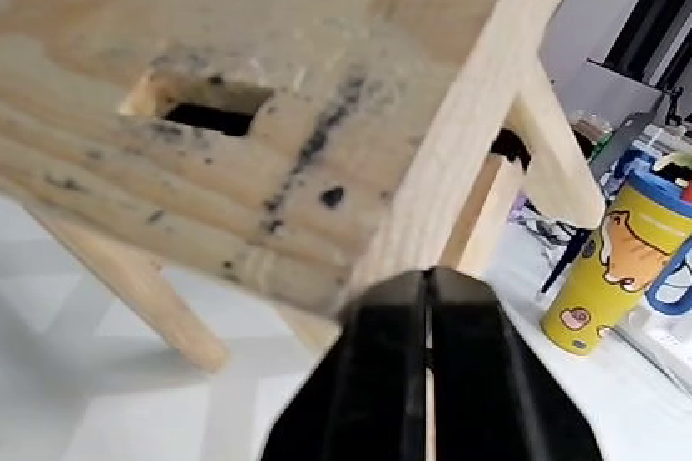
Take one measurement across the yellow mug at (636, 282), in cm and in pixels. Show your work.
True size ≈ 18.8 cm
Edges: (593, 348), (690, 203)
Apparent size = sqrt((690 - 593)^2 + (348 - 203)^2) = 174 px
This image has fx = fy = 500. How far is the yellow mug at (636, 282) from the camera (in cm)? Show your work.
Depth = focal length * true size / apparent size = 500 * 18.8 / 174 = 54.0 cm
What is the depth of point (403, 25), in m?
0.104
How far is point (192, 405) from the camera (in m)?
0.319
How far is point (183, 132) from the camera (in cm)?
10.6
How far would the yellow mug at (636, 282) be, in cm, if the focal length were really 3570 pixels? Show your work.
Depth = focal length * true size / apparent size = 3570 * 18.8 / 174 = 385.7 cm
